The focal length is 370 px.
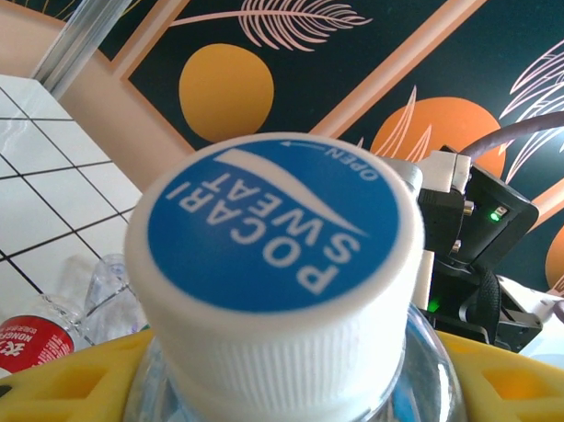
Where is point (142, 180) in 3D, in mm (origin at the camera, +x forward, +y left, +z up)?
(726, 278, 60)

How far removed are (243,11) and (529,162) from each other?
547 mm

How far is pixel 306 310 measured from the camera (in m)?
0.046

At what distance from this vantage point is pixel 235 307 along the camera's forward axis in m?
0.047

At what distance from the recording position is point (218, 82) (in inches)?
25.93

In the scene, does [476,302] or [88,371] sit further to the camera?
[476,302]

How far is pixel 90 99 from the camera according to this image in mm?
704

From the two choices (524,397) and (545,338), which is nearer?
(524,397)

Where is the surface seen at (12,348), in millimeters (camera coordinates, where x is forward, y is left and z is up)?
(273, 204, -104)

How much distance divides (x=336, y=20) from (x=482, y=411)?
2.119 ft

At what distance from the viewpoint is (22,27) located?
1.891 feet

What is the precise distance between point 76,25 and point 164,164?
0.279 meters

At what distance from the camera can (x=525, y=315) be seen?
25.5 cm

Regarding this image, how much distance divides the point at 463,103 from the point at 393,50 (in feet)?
0.477

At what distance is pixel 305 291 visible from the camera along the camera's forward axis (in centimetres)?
4.8

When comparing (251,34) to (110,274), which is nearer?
(110,274)

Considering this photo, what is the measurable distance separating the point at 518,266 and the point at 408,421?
71.3 centimetres

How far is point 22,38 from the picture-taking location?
591mm

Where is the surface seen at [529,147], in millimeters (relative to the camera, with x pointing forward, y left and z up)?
(598, -412, 106)

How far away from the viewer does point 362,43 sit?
603 millimetres

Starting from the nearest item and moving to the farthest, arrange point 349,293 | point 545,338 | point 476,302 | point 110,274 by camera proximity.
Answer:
point 349,293 < point 476,302 < point 545,338 < point 110,274

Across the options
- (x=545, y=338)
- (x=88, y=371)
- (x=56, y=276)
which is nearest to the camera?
(x=88, y=371)

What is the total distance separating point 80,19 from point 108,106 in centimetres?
14.8
